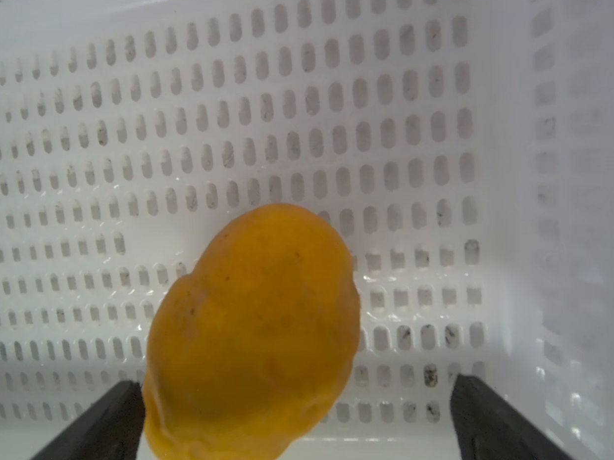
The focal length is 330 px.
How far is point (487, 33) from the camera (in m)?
0.13
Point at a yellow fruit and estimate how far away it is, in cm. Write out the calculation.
Location: (255, 327)
Opposite edges: (175, 282), (326, 413)
Span in the image = sqrt((326 - 175)^2 + (413 - 282)^2) = 200 px
True span ≈ 6.1 cm
Depth = focal length * true span / span in the image = 330 * 6.1 / 200 = 10.1 cm
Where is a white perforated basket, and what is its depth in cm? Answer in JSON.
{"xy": [499, 89], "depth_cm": 12.9}
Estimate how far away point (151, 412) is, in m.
0.10
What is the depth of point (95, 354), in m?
0.17
